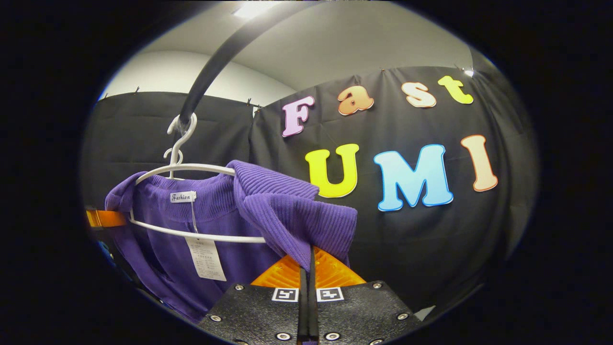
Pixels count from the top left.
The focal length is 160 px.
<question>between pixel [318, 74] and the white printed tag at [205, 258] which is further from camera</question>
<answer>Pixel [318, 74]</answer>
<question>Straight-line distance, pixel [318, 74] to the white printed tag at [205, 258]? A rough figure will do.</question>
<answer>302 cm</answer>
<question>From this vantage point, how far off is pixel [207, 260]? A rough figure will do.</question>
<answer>15 cm</answer>
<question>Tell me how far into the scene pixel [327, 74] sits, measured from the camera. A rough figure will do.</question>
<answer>219 cm</answer>
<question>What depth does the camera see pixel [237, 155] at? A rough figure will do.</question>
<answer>120 cm</answer>
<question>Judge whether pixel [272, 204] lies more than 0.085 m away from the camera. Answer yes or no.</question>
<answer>Yes</answer>
